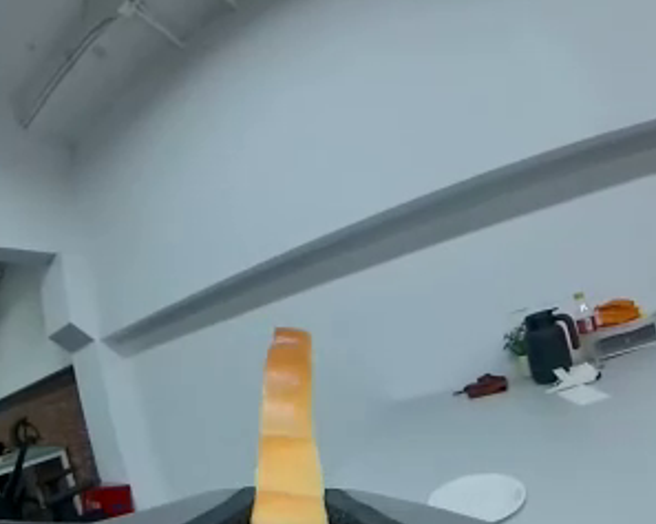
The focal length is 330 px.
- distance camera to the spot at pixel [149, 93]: 1.78 m
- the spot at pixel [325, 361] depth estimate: 1.35 m
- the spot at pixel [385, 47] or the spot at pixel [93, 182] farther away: The spot at pixel [93, 182]
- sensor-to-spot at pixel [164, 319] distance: 1.70 m
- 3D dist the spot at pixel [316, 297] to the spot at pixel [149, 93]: 1.59 m
